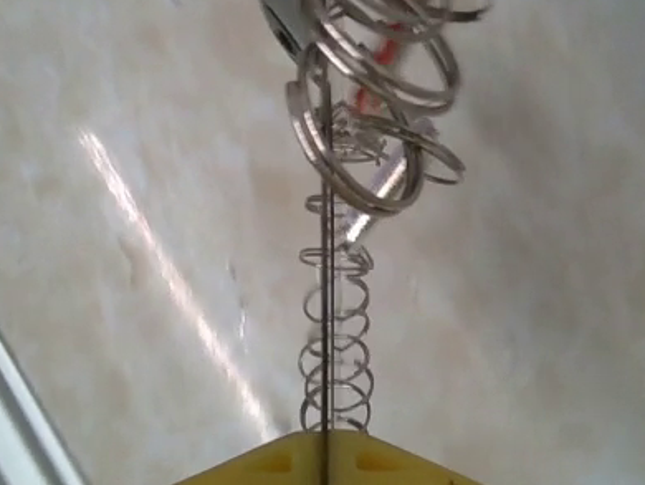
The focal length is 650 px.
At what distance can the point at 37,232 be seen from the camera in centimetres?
33.5

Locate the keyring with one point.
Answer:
(353, 60)

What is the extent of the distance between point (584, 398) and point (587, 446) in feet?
0.069

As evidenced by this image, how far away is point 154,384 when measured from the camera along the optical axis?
0.325 meters

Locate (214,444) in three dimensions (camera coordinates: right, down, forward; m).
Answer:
(-0.053, 0.098, 0.320)

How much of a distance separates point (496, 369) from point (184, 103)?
19.3cm

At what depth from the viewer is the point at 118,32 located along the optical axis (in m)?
0.321

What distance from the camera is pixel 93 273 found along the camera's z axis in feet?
1.081

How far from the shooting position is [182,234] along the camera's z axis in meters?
0.319

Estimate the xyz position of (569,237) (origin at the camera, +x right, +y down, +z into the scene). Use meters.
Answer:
(0.108, -0.002, 0.283)

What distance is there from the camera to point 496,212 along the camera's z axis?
0.289 m

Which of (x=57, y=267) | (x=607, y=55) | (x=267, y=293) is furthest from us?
(x=57, y=267)

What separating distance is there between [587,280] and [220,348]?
17.2cm

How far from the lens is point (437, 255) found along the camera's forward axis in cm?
29.5

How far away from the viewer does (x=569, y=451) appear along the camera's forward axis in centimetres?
28.7

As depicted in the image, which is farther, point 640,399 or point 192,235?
point 192,235

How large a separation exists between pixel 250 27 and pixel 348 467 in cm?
26.5
